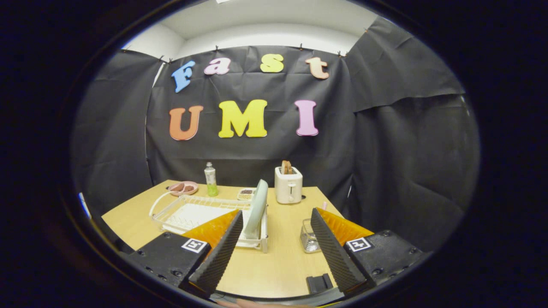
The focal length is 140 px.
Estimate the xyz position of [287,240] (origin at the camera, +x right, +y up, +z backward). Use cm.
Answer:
(2.9, -30.6, -36.6)

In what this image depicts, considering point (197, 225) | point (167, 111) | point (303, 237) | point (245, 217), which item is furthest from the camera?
point (167, 111)

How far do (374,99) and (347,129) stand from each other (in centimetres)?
38.1

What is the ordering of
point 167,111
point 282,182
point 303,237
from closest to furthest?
point 303,237 → point 282,182 → point 167,111

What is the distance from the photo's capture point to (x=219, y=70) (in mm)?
813

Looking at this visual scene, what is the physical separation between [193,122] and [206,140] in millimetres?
205

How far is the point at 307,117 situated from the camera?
3.091 ft

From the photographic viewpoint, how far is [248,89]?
2.876 feet

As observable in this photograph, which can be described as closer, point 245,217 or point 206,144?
point 245,217

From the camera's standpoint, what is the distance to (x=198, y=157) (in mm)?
895

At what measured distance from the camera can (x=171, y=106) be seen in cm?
79.9

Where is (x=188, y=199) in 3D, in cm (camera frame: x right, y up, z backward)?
(-44.9, -24.0, -55.5)

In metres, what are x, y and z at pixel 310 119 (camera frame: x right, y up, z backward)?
(0.232, 0.314, -0.945)

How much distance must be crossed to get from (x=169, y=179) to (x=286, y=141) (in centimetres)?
99.1

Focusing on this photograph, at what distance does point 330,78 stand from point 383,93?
1.726 ft

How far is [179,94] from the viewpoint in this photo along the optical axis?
79.6 cm

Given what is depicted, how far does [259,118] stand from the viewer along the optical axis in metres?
0.918

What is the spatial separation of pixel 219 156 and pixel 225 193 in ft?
1.047

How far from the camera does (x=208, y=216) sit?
44.9cm

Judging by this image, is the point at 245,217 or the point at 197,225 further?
the point at 245,217

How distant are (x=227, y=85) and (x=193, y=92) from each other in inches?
11.32

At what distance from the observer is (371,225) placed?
0.622 metres
